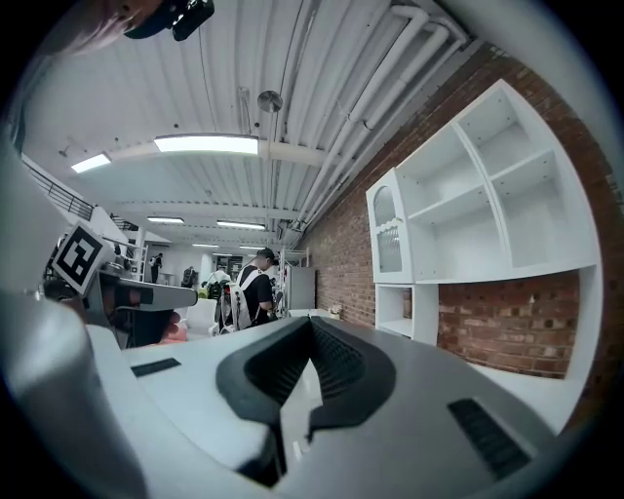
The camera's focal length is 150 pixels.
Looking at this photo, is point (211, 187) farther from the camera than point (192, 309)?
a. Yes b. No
a.
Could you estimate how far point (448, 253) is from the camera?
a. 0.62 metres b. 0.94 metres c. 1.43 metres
a.
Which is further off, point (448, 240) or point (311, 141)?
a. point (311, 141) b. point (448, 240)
a.
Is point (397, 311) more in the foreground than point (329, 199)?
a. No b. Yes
b.
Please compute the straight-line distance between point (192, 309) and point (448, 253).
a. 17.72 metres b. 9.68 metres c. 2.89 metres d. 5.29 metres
c.
